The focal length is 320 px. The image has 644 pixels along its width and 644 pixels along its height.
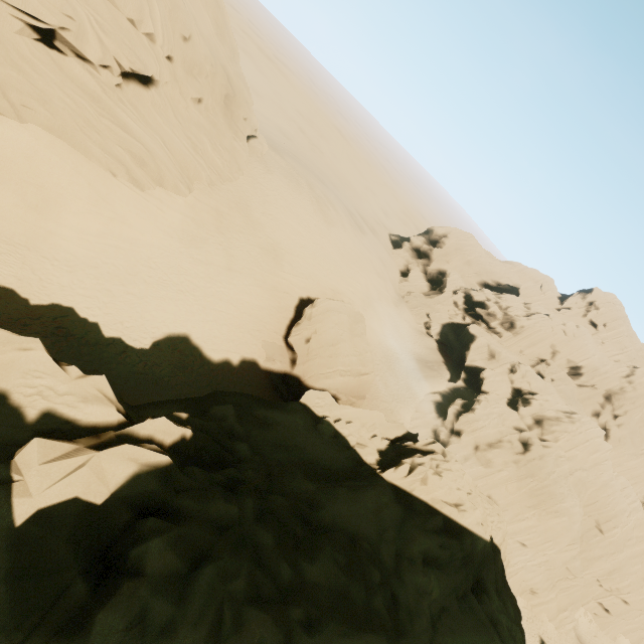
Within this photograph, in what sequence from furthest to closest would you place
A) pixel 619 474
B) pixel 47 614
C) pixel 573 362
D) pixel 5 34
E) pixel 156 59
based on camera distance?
pixel 573 362
pixel 619 474
pixel 156 59
pixel 5 34
pixel 47 614

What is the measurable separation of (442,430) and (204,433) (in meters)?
33.5

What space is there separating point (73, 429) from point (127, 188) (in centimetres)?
2122

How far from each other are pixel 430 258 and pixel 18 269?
7376 cm

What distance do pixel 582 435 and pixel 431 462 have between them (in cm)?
3152

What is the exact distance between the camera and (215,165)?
1184 inches

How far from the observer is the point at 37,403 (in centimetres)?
604

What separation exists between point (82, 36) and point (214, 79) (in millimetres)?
12232

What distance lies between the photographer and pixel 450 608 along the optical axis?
12102 millimetres

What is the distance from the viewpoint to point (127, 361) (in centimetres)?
1888

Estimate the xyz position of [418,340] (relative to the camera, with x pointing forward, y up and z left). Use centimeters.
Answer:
(5278, -305, -1575)

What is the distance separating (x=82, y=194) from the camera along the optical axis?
19.8 m

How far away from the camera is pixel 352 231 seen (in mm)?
52906

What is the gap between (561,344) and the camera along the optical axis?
2036 inches

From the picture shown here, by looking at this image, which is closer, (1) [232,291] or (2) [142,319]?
(2) [142,319]

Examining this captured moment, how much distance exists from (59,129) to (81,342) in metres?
12.3

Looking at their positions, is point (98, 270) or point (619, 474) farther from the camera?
point (619, 474)

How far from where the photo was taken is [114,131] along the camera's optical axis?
21000mm

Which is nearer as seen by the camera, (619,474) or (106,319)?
(106,319)

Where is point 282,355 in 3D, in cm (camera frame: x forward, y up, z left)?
(2745, -287, 339)

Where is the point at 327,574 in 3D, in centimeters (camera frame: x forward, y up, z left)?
(840, -657, -14)

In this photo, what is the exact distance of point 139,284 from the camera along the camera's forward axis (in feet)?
70.2

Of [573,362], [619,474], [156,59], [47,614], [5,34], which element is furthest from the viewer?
[573,362]
